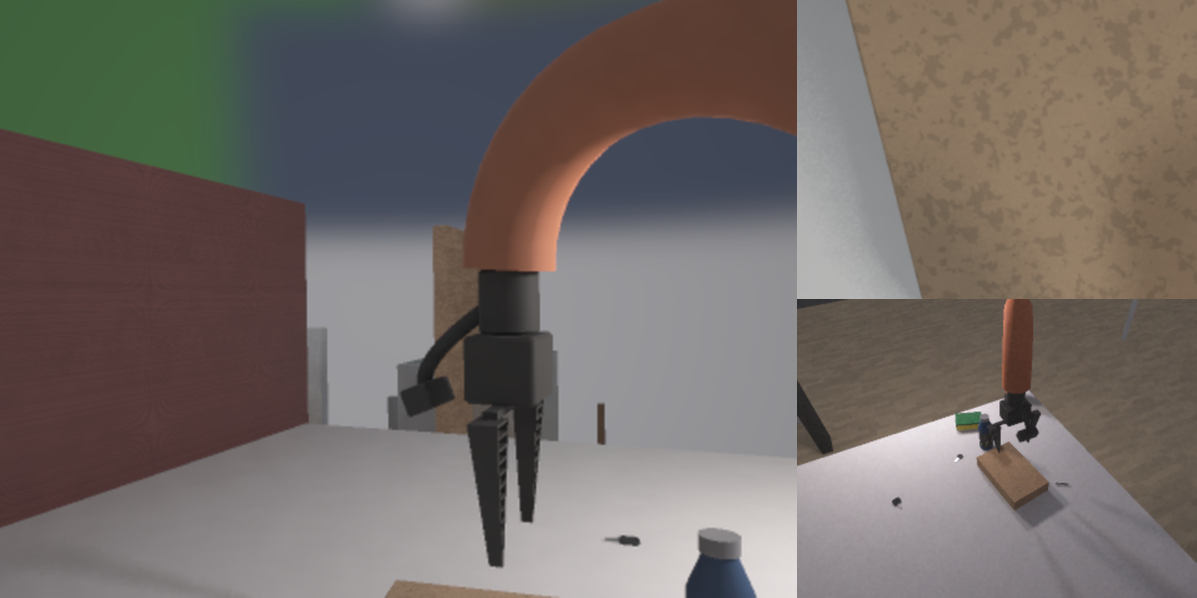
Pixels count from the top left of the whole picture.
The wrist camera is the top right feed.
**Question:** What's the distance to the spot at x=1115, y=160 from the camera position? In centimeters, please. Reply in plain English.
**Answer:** The spot at x=1115, y=160 lies at roughly 19.5 cm from the camera.

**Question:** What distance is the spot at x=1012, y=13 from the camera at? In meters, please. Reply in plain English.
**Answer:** The spot at x=1012, y=13 has a depth from the camera of 0.187 m.

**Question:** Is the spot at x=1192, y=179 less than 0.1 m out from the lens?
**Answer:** No

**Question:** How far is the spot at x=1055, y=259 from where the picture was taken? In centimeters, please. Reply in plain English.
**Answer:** The estimated depth of the spot at x=1055, y=259 from the camera is 20.4 cm.

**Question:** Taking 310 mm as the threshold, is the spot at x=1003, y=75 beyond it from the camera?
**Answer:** No

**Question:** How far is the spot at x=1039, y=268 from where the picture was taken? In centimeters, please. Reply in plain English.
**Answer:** From the viewpoint of this photo, the spot at x=1039, y=268 is 20.5 cm away.

